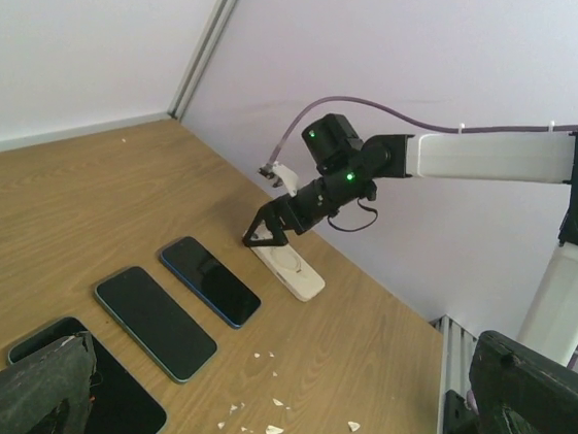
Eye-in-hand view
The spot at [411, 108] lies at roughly 734 mm from the camera.
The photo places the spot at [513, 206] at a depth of 724 mm.
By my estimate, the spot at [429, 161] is 512 mm from the camera.
